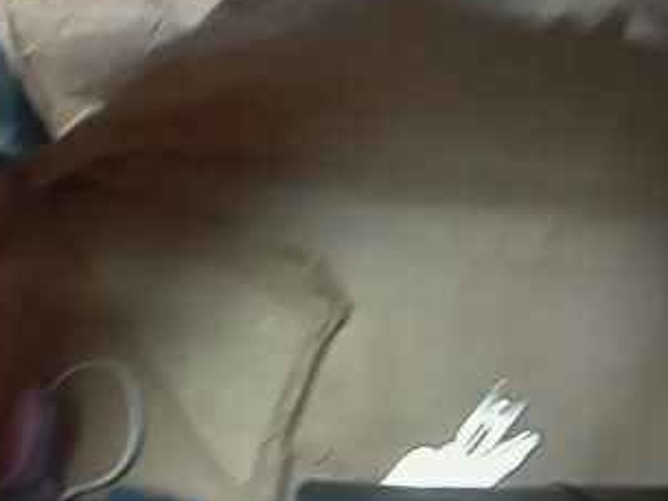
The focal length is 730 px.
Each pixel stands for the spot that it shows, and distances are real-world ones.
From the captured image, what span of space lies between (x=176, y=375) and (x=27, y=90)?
11.0 centimetres

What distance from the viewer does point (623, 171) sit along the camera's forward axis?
0.605ft

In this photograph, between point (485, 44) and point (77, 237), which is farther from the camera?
point (77, 237)

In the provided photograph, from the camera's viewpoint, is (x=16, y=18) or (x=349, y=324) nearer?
(x=16, y=18)

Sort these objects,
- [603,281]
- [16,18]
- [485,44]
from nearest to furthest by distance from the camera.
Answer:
[16,18], [485,44], [603,281]

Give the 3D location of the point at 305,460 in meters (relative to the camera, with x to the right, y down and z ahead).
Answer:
(-0.007, 0.055, 0.190)

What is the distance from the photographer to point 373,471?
18.9 centimetres

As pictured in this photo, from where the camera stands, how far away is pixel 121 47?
0.349 ft

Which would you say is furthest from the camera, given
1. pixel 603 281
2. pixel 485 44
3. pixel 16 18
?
pixel 603 281

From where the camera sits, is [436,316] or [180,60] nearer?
[180,60]

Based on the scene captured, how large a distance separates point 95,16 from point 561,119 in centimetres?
11.5

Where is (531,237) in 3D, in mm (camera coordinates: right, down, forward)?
(50, -3, 193)

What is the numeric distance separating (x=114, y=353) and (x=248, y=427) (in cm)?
4.4

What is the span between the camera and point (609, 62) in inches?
6.43

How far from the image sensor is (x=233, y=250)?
200 millimetres

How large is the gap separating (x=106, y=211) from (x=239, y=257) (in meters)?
0.043

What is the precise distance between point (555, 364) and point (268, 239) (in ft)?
0.264

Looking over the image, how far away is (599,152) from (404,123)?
0.152 feet

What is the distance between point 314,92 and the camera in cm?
18.1

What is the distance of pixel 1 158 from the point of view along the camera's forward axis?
10.3 centimetres

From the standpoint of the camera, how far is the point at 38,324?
0.663ft

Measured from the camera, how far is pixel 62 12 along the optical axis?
10.3cm

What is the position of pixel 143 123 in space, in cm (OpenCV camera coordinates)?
(-4.9, -3.4, 18.6)
